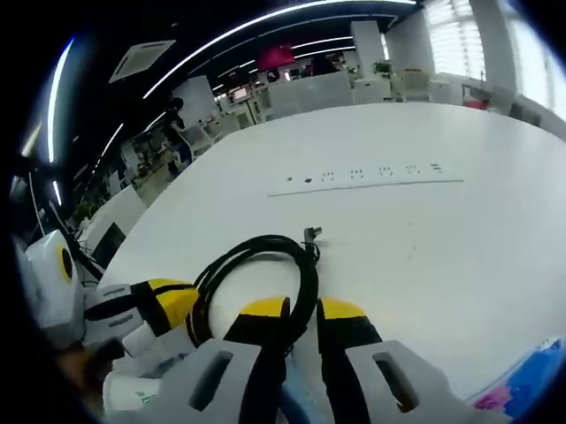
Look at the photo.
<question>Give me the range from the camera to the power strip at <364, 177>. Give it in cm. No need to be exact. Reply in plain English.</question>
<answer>The z-distance from the camera to the power strip at <364, 177> is 25 centimeters.</answer>
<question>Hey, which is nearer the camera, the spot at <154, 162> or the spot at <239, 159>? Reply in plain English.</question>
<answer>Of the spot at <154, 162> and the spot at <239, 159>, the lower depth value goes to the spot at <239, 159>.</answer>
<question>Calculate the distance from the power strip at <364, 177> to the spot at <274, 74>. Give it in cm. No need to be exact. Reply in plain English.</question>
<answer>The 3D distance between the power strip at <364, 177> and the spot at <274, 74> comes to 300 centimeters.</answer>
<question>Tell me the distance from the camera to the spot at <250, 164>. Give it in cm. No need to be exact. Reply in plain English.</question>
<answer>Along the camera's viewing axis, the spot at <250, 164> is 40 centimeters out.</answer>
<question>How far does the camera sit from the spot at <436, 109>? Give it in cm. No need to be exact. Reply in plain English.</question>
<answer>From the viewpoint of this photo, the spot at <436, 109> is 48 centimeters away.</answer>
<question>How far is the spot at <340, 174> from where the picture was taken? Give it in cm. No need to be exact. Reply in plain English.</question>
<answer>From the look of it, the spot at <340, 174> is 27 centimeters from the camera.</answer>
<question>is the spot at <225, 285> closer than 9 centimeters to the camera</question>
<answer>no</answer>
